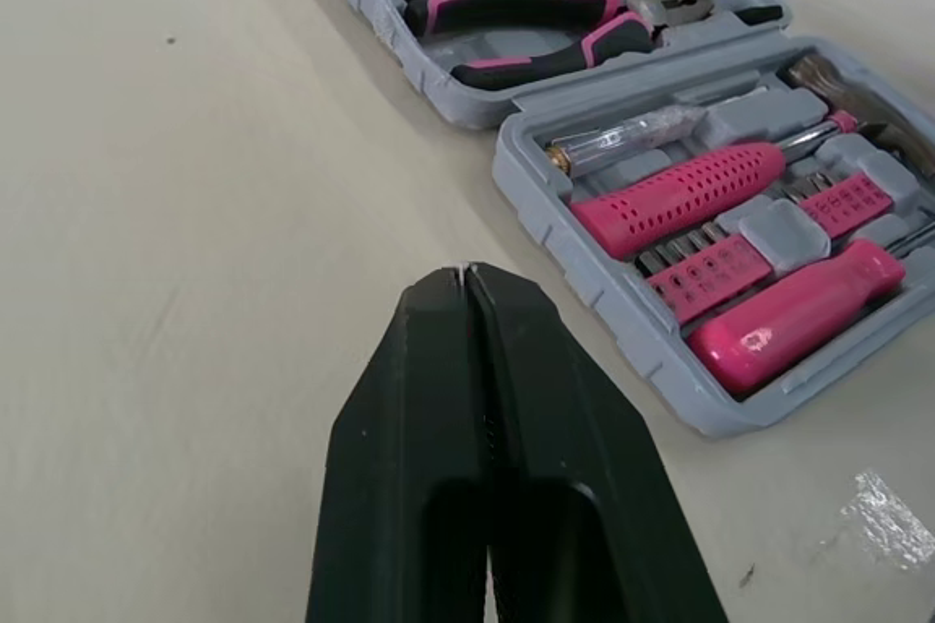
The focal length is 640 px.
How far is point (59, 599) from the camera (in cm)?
12.9
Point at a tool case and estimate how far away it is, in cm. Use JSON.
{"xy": [713, 62], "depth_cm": 26.2}
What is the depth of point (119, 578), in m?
0.13
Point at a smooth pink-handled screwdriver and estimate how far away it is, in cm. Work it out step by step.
Position in the image: (757, 339)
Edges: (802, 269), (841, 330)
Apparent size = √((841 − 802)² + (330 − 269)²) = 72 px
Real size ≈ 2.1 cm
Depth = focal length × real size / apparent size = 640 × 2.1 / 72 = 18.7 cm
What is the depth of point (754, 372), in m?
0.17
